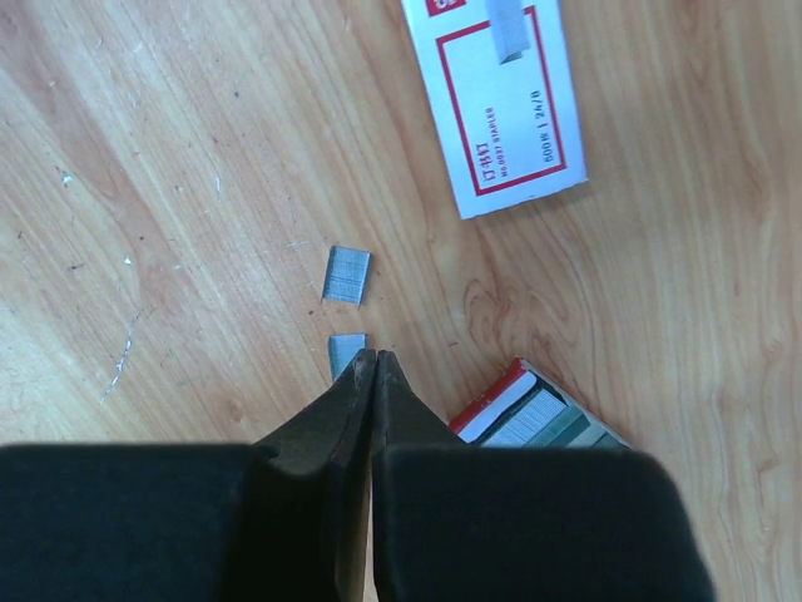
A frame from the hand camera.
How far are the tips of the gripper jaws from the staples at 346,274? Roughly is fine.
Around 3 centimeters

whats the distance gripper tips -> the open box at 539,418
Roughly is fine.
Around 7 centimeters

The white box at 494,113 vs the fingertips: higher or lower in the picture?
Higher

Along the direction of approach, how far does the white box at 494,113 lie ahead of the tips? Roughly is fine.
Around 4 centimeters

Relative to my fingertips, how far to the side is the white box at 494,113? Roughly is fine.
3 centimeters right

